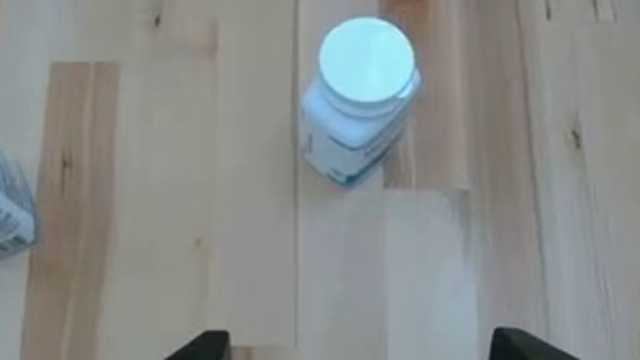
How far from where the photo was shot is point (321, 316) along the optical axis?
329mm

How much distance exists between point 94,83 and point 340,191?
0.473 feet

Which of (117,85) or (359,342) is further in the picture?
(117,85)

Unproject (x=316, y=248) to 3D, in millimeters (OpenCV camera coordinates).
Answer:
(-2, 35, 341)

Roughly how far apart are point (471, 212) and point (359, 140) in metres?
0.084

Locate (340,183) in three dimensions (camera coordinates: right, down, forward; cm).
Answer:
(1.0, 0.2, 35.0)

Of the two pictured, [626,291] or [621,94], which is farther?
[621,94]

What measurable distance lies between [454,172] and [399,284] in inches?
2.60

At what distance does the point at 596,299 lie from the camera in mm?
335

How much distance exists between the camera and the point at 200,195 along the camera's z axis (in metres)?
0.349

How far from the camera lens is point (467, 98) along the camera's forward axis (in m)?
0.372

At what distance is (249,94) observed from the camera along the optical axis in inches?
14.56

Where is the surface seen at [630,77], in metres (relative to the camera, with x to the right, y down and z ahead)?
(0.167, -0.054, 0.379)

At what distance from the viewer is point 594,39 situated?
1.266ft

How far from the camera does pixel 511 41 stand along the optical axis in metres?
0.384

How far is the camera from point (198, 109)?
1.201 ft

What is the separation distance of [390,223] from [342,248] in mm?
28

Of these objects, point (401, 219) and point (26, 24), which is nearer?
point (401, 219)

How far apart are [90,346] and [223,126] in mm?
130

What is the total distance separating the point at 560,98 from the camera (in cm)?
37.3

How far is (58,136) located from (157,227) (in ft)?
0.243
